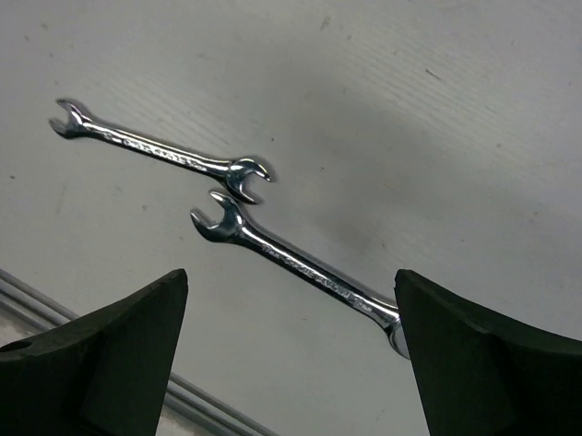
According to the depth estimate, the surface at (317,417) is 26.7 cm from the camera.
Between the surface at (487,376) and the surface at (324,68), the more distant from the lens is the surface at (324,68).
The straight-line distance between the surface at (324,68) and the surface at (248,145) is 6.1 cm.
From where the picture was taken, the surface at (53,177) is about 24.8 cm away.
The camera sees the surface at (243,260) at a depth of 23.9 cm.
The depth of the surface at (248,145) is 21.6 cm.
